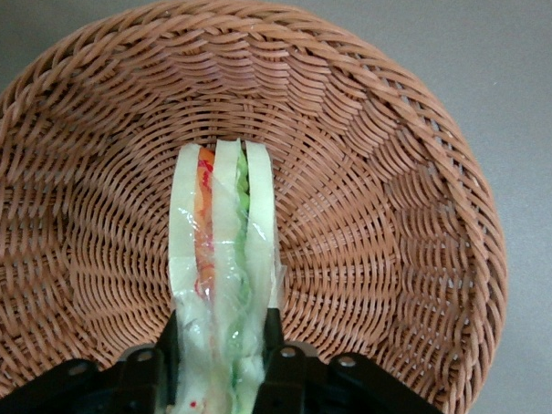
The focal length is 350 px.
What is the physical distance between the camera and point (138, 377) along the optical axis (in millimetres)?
103

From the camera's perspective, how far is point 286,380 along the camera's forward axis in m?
0.102

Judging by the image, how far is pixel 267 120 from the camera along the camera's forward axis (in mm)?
205

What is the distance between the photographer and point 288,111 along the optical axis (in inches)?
8.05

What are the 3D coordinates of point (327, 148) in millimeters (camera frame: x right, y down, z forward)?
(30, -34, 206)

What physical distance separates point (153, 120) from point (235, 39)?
77mm

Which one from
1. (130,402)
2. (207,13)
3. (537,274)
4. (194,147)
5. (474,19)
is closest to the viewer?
(130,402)

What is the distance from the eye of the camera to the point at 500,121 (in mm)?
209

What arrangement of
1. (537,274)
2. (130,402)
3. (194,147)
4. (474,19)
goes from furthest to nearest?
(537,274)
(474,19)
(194,147)
(130,402)

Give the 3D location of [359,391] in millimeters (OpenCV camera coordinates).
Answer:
(23, 52, 99)

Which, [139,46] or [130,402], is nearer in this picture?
[130,402]

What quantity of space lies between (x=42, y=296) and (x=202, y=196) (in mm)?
146

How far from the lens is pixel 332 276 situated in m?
0.218

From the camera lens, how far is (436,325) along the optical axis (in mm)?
195

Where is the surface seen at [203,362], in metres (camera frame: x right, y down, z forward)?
(-0.028, 0.061, 0.139)

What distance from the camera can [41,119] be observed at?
0.183 meters

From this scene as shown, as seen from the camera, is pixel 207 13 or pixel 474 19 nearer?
pixel 207 13

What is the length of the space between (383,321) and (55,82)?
227mm

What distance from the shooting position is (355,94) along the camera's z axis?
16.8 cm

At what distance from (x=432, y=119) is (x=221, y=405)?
0.149 metres

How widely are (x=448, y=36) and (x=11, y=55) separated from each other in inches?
10.56

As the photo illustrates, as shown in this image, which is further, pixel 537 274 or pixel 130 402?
pixel 537 274

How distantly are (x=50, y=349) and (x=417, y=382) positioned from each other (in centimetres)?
22.7
